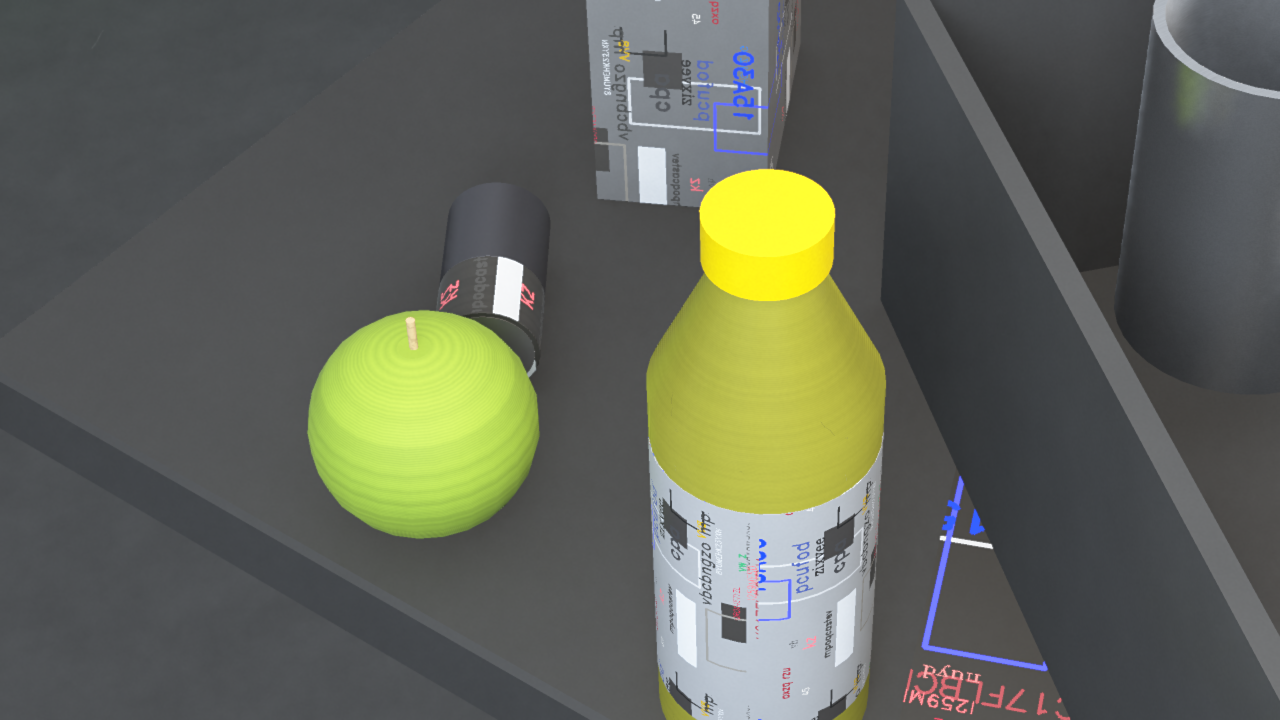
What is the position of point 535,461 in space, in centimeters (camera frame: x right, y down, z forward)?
(-3.1, 3.0, 71.0)

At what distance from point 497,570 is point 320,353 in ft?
0.358

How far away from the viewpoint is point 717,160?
0.775m

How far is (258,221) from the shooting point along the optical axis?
793 mm

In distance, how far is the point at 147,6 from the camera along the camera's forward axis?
2.276 metres

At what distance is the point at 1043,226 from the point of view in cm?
59.6

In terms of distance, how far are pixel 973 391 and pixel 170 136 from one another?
156.3 cm

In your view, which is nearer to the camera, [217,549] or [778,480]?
[778,480]

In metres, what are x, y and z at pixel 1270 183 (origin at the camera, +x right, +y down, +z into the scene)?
(0.155, -0.043, 0.586)

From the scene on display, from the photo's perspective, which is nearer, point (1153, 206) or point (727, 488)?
point (727, 488)

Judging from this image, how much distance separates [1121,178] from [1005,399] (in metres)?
0.125

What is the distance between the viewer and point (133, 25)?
225.5 centimetres

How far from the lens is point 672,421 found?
0.552 metres

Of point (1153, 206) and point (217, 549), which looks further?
point (217, 549)

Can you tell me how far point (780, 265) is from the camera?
520 millimetres

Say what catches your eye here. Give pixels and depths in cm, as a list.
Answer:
- bottle (765, 468): 54.5 cm

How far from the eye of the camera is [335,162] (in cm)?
81.5

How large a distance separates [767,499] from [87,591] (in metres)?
1.279
